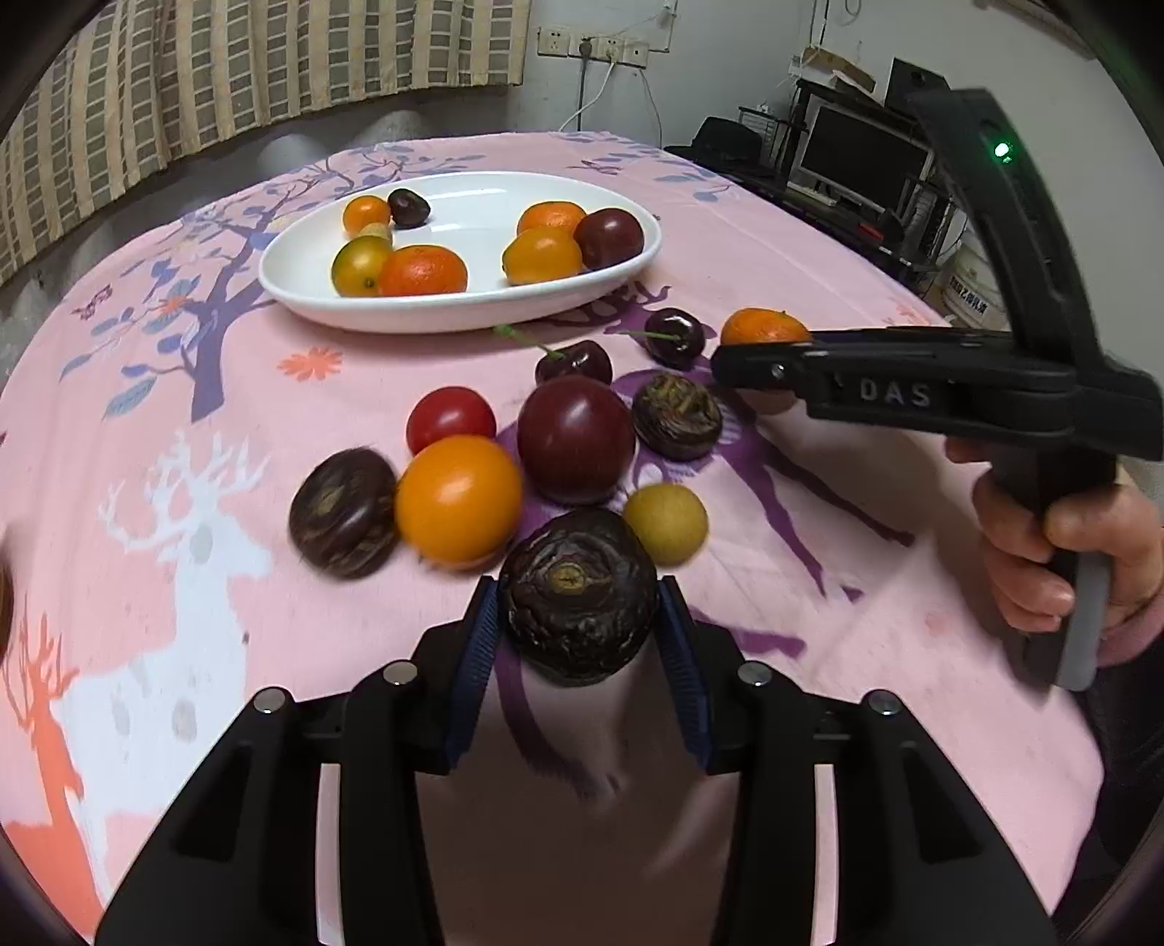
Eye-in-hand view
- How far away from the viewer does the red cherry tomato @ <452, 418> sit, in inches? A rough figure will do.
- 6in
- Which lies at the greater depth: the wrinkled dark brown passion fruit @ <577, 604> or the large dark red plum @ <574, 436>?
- the large dark red plum
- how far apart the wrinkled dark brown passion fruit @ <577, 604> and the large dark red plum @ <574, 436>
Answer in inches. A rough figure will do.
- 2in
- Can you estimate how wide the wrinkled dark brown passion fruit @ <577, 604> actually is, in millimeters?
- 42mm
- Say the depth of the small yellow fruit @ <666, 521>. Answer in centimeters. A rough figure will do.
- 13cm
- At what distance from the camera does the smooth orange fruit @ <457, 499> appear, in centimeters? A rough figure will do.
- 12cm
